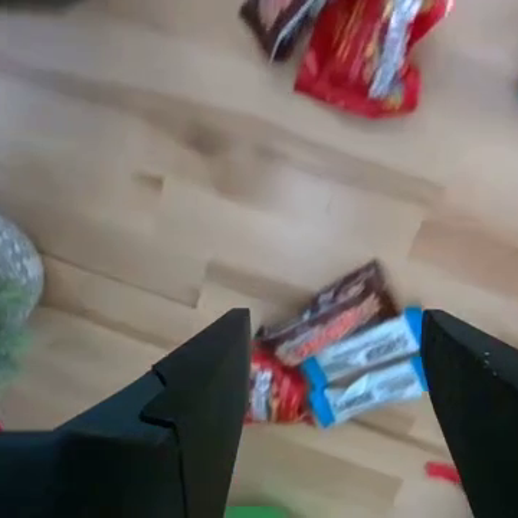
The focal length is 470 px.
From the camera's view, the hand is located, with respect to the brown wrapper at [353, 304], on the left.
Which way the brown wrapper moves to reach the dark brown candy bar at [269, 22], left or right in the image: left.
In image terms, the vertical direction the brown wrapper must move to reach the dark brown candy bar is up.
